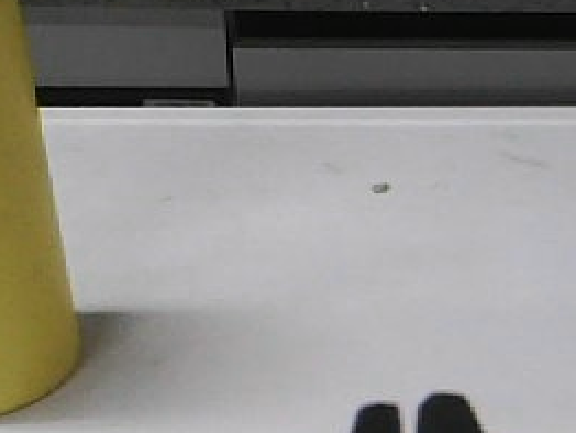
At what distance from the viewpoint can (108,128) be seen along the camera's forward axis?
0.581 meters

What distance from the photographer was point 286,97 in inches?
23.78

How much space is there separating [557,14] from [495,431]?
303 mm

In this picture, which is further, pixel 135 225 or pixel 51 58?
pixel 51 58

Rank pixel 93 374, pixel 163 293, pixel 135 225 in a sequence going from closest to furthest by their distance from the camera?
pixel 93 374
pixel 163 293
pixel 135 225

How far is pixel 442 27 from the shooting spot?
0.599 metres

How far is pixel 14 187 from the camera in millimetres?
353

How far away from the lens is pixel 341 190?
51.3 centimetres

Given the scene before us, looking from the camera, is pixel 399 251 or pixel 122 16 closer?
pixel 399 251

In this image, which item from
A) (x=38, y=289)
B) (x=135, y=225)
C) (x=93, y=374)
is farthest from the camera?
(x=135, y=225)

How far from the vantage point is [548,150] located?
1.753ft

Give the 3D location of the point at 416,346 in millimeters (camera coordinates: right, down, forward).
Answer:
(48, 49, 406)

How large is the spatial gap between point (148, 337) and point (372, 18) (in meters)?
0.257

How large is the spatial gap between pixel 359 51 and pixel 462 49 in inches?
2.21

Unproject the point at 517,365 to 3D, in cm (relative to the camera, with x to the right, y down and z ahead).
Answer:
(8.4, 5.5, 39.3)

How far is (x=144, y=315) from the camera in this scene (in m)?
0.435

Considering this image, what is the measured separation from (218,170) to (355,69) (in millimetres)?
105

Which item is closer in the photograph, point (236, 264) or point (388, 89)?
point (236, 264)

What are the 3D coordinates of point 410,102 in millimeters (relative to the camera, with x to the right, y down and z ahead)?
(68, -64, 597)

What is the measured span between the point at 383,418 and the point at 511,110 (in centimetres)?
48.6

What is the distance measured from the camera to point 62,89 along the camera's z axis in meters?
0.614

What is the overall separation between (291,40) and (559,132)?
0.156 m

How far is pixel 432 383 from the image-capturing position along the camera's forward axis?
0.388 metres
